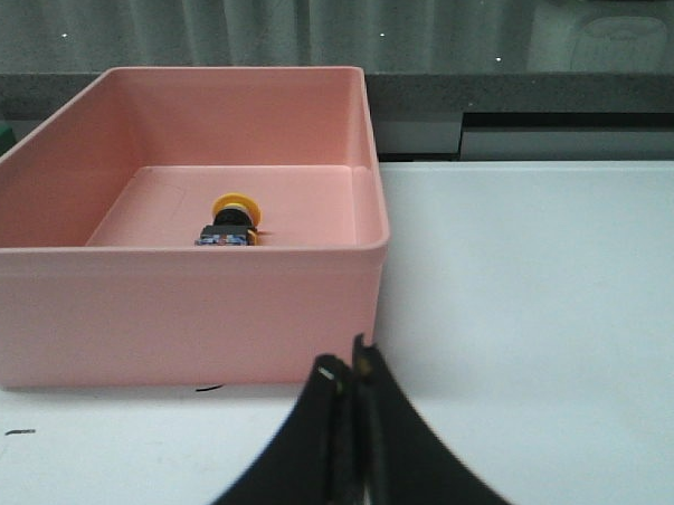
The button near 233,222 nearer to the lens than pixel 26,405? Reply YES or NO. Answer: NO
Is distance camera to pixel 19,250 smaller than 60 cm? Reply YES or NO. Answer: YES
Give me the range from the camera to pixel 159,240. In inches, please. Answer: 18.0 in
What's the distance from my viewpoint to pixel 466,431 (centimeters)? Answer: 30.0 cm
